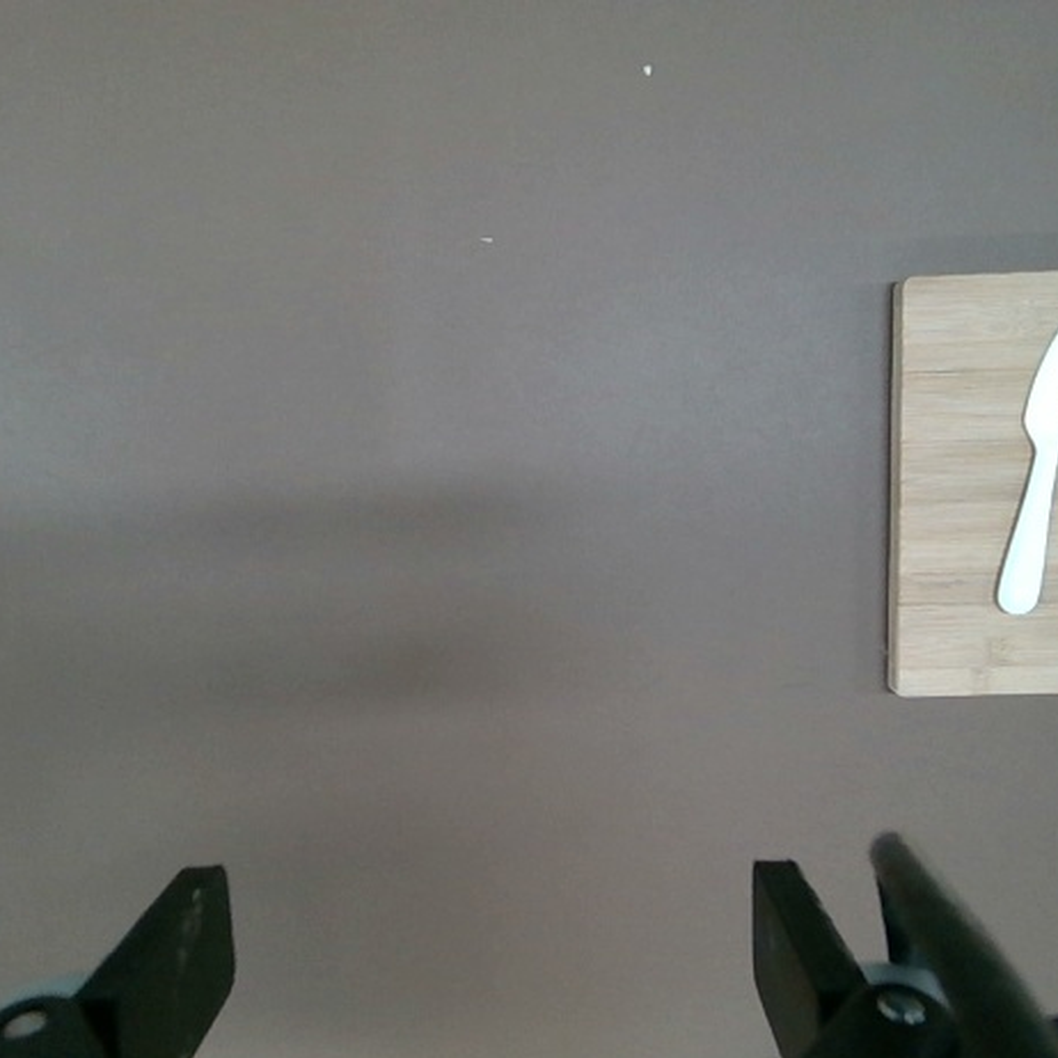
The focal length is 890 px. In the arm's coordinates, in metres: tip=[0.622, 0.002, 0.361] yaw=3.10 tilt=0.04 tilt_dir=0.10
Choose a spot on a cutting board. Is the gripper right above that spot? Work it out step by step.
Cutting board: at (958, 482)
Where the gripper would land: (550, 579)
Error right in the image ≈ 0.233 m
Error up in the image ≈ 0.056 m
Image right, in the arm's axes = (cos(yaw), sin(yaw)) = (cos(3.10), sin(3.10)) = (-0.999, 0.042)
Image up, in the arm's axes = (-sin(yaw), cos(yaw)) = (-0.042, -0.999)
Move = error right × image right + error up × image up = 0.233 × (-0.999, 0.042) + 0.056 × (-0.042, -0.999) = (-0.235, -0.046) m
Goal = tip + move = (0.622, 0.002) + (-0.235, -0.046) = (0.387, -0.044) m
Length of the move = √((-0.235)² + (-0.046)²) = 0.239 m
Lined up (within 0.02 m)? 0.239 ≥ 0.02, so no
